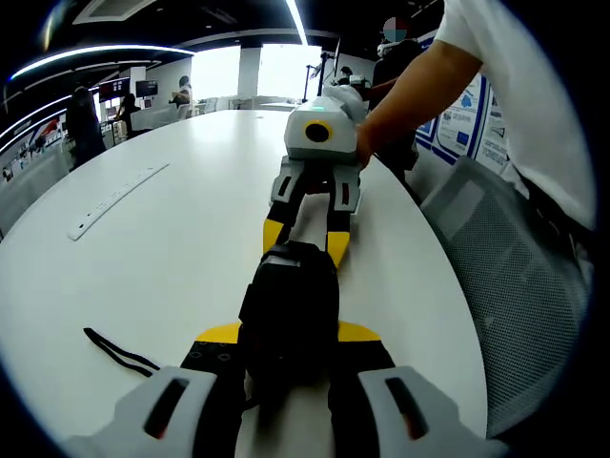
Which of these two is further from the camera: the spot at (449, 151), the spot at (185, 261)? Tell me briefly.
The more distant is the spot at (449, 151).
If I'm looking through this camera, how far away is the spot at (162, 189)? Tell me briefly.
I'd estimate 302 millimeters.
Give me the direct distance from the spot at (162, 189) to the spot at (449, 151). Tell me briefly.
Best guess: 2242 millimeters.
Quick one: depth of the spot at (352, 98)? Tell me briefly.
The camera is 167 millimeters from the spot at (352, 98).
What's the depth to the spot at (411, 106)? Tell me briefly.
About 215 millimeters from the camera.
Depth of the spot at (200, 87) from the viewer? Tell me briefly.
It's about 4204 millimeters away.
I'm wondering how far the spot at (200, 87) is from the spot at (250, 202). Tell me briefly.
Best guess: 6325 millimeters.
